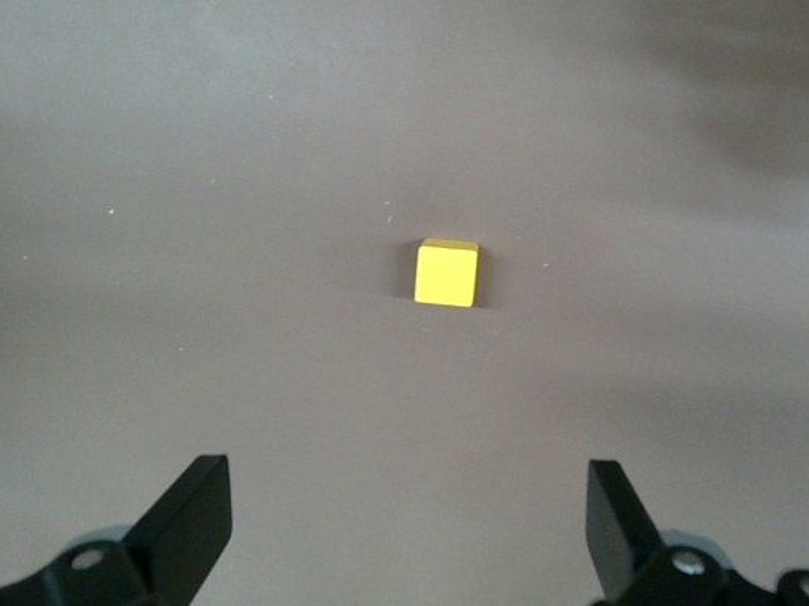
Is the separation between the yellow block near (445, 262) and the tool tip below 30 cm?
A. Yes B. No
B.
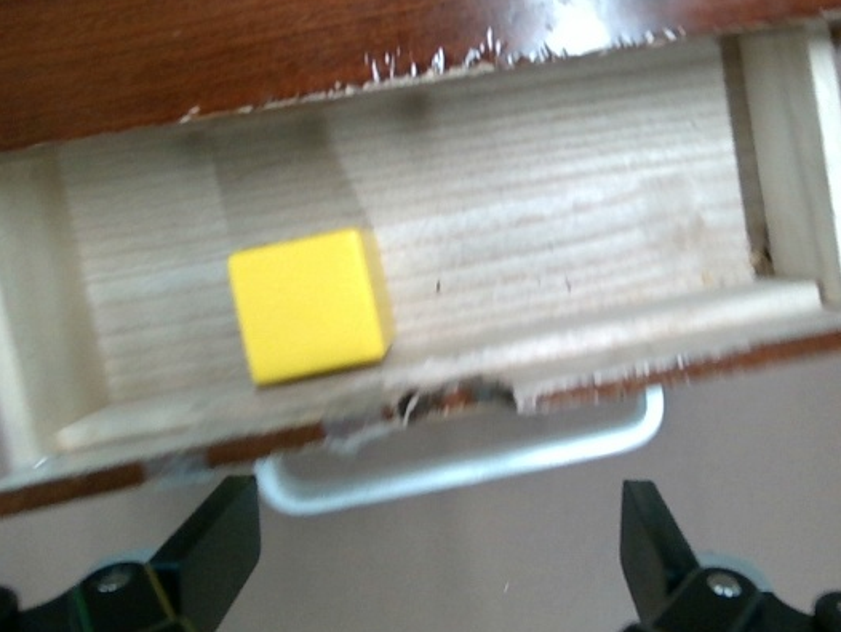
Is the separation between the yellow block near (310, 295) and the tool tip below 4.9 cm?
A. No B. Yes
A.
